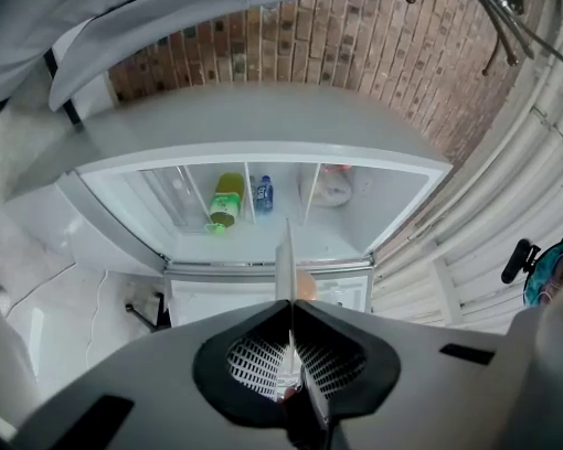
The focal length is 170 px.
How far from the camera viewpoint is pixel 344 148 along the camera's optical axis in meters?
0.24

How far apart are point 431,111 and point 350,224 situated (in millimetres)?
773

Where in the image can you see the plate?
(285, 252)

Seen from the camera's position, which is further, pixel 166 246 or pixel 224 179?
pixel 224 179

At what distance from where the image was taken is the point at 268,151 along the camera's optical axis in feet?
0.79

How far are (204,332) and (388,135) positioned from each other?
40.8 cm

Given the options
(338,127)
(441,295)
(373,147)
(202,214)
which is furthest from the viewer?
(441,295)

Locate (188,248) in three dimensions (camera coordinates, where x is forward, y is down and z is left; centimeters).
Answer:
(61.6, 9.5, 36.8)

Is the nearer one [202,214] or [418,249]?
[202,214]

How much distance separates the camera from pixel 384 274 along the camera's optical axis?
1.96 meters

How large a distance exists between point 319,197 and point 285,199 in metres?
0.16

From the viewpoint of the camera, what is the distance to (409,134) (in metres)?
0.30

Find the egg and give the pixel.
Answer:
[306, 287]

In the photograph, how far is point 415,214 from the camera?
1.37 m

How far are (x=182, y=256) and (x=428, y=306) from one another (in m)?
2.46

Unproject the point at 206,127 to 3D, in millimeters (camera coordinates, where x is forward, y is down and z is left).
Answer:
(257, -171, 134)

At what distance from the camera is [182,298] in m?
0.53

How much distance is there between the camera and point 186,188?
654 millimetres

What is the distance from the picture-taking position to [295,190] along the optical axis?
789 millimetres
